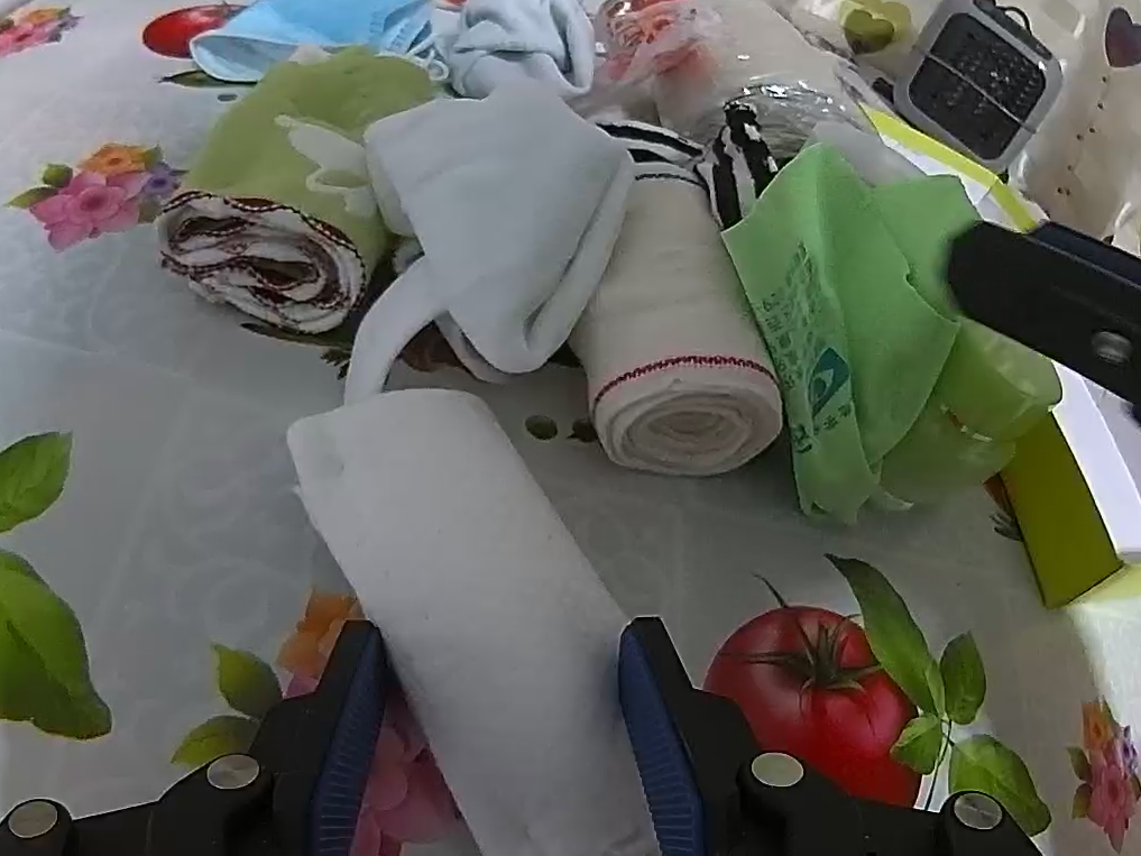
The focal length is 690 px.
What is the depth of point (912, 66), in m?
0.42
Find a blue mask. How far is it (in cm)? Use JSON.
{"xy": [333, 15], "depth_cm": 21.7}
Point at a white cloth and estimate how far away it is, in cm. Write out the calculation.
Position in the image: (496, 617)
Edges: (401, 687), (603, 584)
Apparent size = sqrt((603 - 401)^2 + (687 - 584)^2) = 227 px
True size: about 4.1 cm
Depth = focal length * true size / apparent size = 690 * 4.1 / 227 = 12.5 cm
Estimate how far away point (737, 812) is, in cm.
7.1
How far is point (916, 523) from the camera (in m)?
0.18
